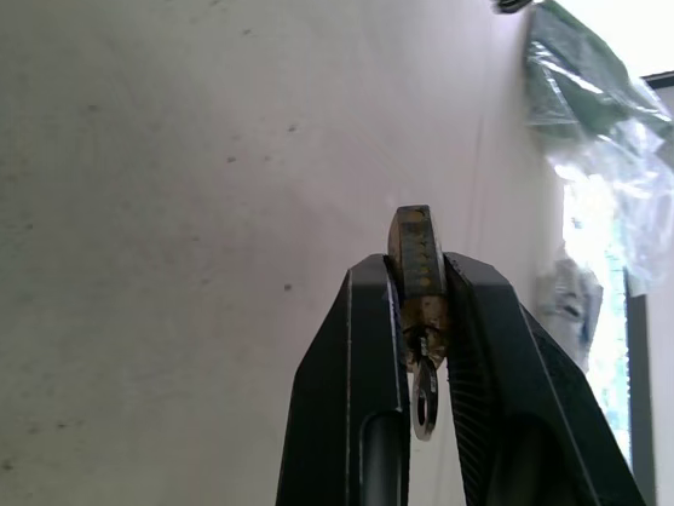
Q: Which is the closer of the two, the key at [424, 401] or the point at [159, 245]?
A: key at [424, 401]
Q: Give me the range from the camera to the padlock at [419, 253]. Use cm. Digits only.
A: 9
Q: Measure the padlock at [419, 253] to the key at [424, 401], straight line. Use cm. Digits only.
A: 3
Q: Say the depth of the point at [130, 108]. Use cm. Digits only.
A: 11
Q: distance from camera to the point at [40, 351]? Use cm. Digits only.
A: 9
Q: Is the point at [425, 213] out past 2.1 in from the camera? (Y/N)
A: Y.
